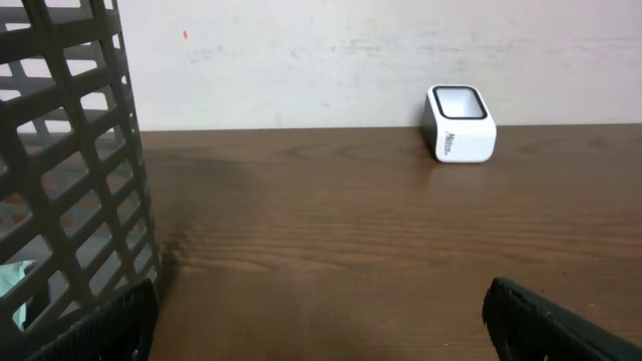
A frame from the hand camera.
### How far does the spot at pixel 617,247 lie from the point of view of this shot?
Approx. 340 mm.

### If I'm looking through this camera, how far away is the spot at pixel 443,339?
Approx. 258 mm.

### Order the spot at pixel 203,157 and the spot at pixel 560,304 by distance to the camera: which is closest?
The spot at pixel 560,304.

